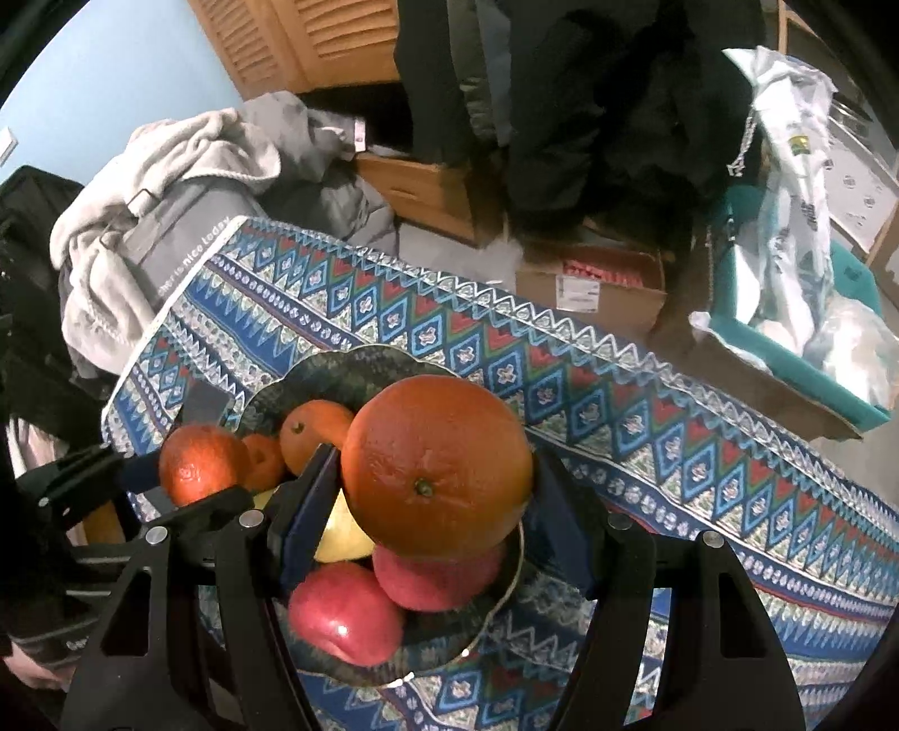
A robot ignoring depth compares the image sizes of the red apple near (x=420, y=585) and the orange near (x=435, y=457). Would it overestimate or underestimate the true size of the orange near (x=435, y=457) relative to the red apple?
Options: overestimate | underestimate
overestimate
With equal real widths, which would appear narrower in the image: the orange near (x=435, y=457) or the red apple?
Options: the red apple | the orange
the red apple
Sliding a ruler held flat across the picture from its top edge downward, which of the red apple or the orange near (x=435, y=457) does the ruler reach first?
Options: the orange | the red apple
the orange
